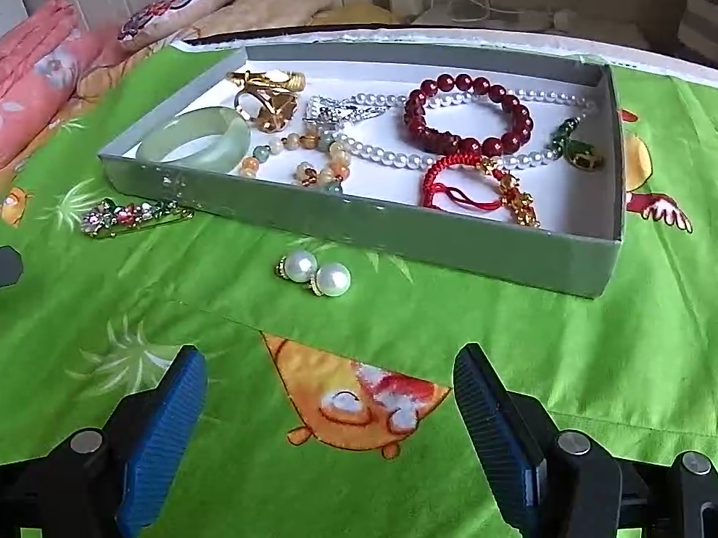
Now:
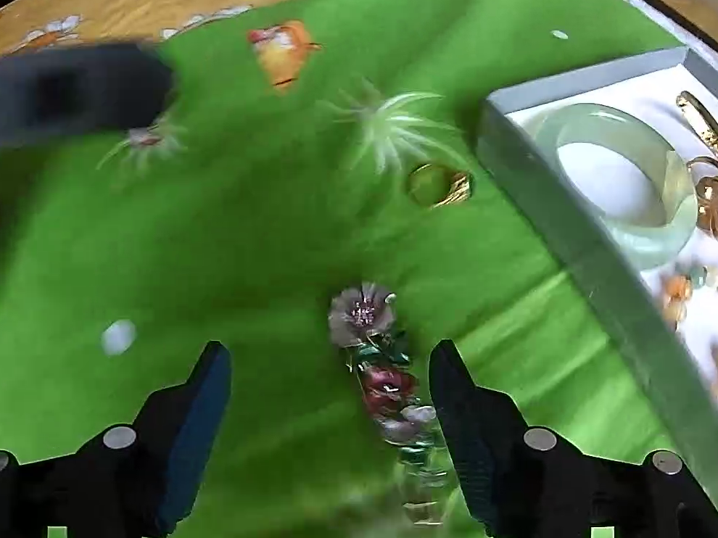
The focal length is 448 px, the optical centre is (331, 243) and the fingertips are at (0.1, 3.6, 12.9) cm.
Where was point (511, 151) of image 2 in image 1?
[132, 173]
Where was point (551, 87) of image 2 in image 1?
[142, 126]
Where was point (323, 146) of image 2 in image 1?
[40, 236]
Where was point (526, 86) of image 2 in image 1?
[123, 135]
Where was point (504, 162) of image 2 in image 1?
[132, 182]
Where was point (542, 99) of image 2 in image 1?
[141, 136]
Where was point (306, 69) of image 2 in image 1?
[26, 208]
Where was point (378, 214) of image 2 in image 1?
[72, 245]
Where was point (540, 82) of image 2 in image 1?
[132, 127]
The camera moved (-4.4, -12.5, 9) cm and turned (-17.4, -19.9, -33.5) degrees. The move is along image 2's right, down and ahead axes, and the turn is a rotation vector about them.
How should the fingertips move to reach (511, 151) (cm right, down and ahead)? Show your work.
Match in image 1: (132, 173)
Lens distortion: too large to triangulate
Depth ≈ 15.1 cm
Right of the camera ≈ 6.5 cm
Down from the camera ≈ -3.3 cm
From the fingertips = (right, down, depth) − fingertips = (6.5, -3.3, 15.1) − (0.1, 3.6, 12.9) = (6.4, -6.9, 2.2) cm
Is that point where the fingertips would close? no
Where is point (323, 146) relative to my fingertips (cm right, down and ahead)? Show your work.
Match in image 1: (40, 236)
Lens distortion: too large to triangulate
Depth ≈ 18.6 cm
Right of the camera = (x − centre x) × depth / focal length = (323 − 331) × 18.6 / 448 = -0.3 cm
Down from the camera = (y − centre y) × depth / focal length = (146 − 243) × 18.6 / 448 = -4.0 cm
From the fingertips = (right, down, depth) − fingertips = (-0.3, -4.0, 18.6) − (0.1, 3.6, 12.9) = (-0.4, -7.6, 5.7) cm
Is that point where the fingertips would close? no
